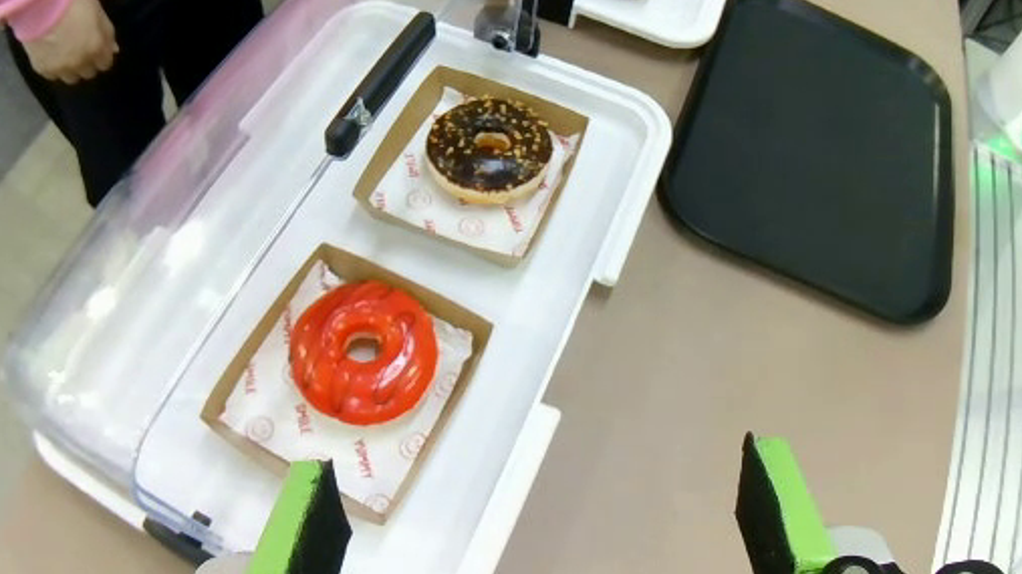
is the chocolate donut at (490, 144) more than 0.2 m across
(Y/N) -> N
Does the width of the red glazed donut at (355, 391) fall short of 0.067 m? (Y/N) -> N
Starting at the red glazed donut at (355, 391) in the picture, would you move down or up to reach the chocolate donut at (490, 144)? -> up
